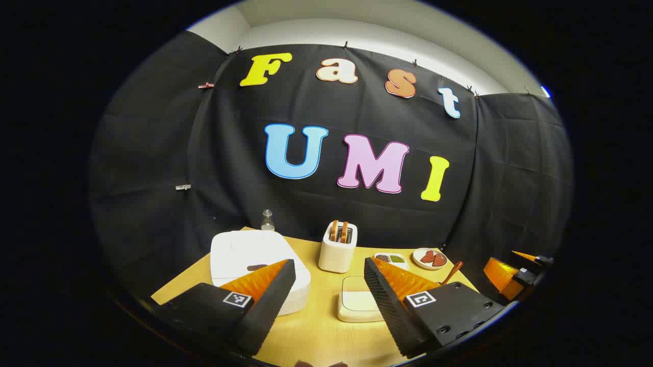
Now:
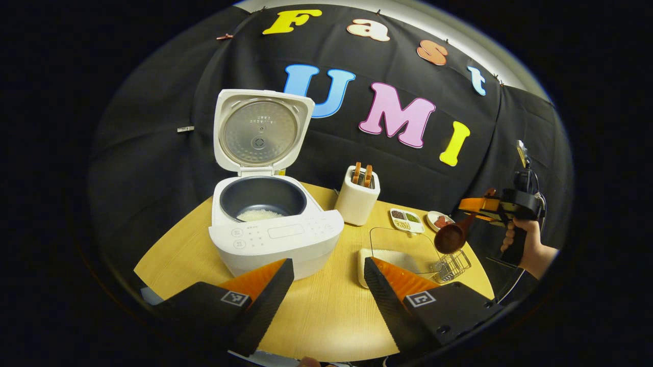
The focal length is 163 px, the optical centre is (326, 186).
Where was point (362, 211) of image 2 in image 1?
[342, 261]
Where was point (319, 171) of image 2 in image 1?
[303, 226]
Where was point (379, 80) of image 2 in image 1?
[351, 131]
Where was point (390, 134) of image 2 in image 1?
[367, 186]
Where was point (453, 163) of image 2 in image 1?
[436, 198]
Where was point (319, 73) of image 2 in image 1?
[294, 132]
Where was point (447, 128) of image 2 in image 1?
[424, 166]
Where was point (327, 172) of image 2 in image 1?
[312, 226]
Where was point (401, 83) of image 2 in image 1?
[372, 130]
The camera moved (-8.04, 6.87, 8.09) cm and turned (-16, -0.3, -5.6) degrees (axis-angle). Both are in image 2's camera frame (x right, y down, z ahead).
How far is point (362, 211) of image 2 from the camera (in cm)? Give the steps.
Same point in image 1: (342, 261)
Lens distortion: too large to triangulate
Depth ≈ 52.8 cm
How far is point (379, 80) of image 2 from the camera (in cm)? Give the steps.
Same point in image 1: (351, 131)
Lens distortion: too large to triangulate
Depth ≈ 57.0 cm
